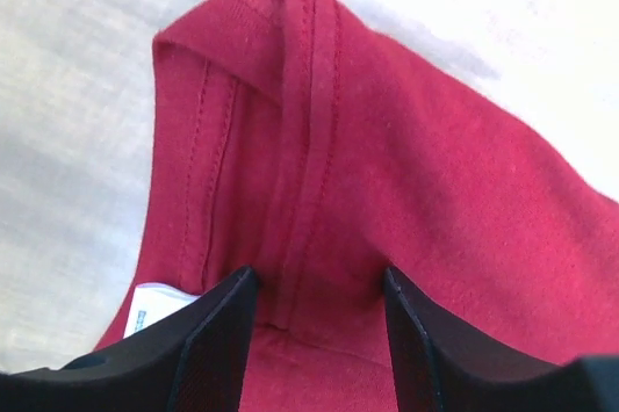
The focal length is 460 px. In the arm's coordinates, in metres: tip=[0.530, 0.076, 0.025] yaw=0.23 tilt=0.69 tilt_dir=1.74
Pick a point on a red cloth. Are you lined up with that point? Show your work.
Red cloth: at (322, 158)
Where the gripper would land if lowered vertically: (316, 276)
Error right in the picture ≈ 0.002 m
Error up in the picture ≈ 0.039 m
Picture right, in the arm's axes = (cos(yaw), sin(yaw)) = (cos(0.23), sin(0.23)) = (0.974, 0.228)
Picture up, in the arm's axes = (-sin(yaw), cos(yaw)) = (-0.228, 0.974)
Move = error right × picture right + error up × picture up = 0.002 × (0.974, 0.228) + 0.039 × (-0.228, 0.974) = (-0.007, 0.038) m
New position = tip + move = (0.530, 0.076) + (-0.007, 0.038) = (0.523, 0.114) m
Distance to move = √((-0.007)² + 0.038²) = 0.039 m
Lined up (within 0.02 m)? 0.039 ≥ 0.02, so no
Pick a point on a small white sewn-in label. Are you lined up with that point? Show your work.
Small white sewn-in label: at (156, 301)
Where the gripper would land if lowered vertically: (316, 276)
Error right in the picture ≈ -0.052 m
Error up in the picture ≈ -0.005 m
Picture right, in the arm's axes = (cos(yaw), sin(yaw)) = (cos(0.23), sin(0.23)) = (0.974, 0.228)
Picture up, in the arm's axes = (-sin(yaw), cos(yaw)) = (-0.228, 0.974)
Move = error right × picture right + error up × picture up = -0.052 × (0.974, 0.228) + (-0.005) × (-0.228, 0.974) = (-0.050, -0.017) m
New position = tip + move = (0.530, 0.076) + (-0.050, -0.017) = (0.480, 0.059) m
Distance to move = √((-0.050)² + (-0.017)²) = 0.053 m
Lined up (within 0.02 m)? 0.053 ≥ 0.02, so no
